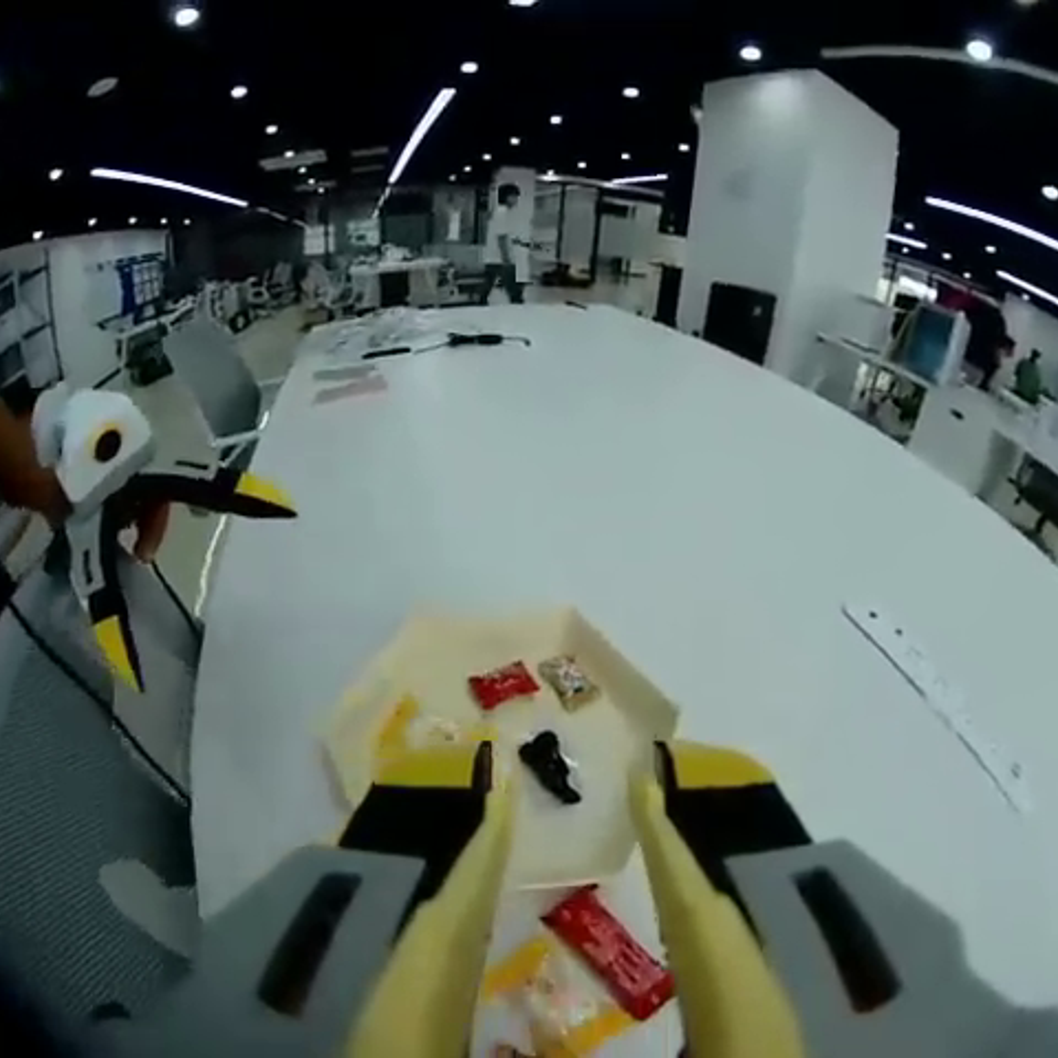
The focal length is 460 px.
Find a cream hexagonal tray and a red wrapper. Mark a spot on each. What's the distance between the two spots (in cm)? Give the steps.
Cream hexagonal tray: pixel (413, 699), depth: about 27.4 cm
Red wrapper: pixel (510, 682), depth: about 29.8 cm
Difference across the image: about 6.2 cm
Depth difference = 29.8 - 27.4 = 2.4 cm
Straight-line distance = sqrt(difference across the image^2 + depth difference^2) = sqrt(6.2^2 + 2.4^2) = 6.6 cm
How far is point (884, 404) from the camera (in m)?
3.08
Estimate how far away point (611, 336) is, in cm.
123.0
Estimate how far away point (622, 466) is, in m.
0.59
